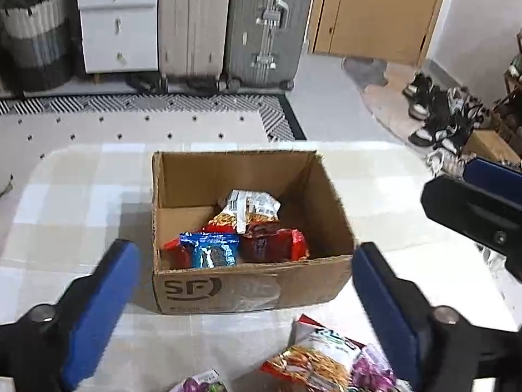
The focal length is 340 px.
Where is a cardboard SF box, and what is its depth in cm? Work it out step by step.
Pixel: (191, 184)
Edges: (252, 151), (254, 310)
Size in the image = sqrt((254 - 252)**2 + (310 - 151)**2) = 159 px
Actual size ~ 20.4 cm
Distance = focal length * actual size / size in the image = 340 * 20.4 / 159 = 43.6 cm
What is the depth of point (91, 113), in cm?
156.1
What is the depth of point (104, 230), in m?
0.46
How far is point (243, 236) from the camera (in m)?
0.41
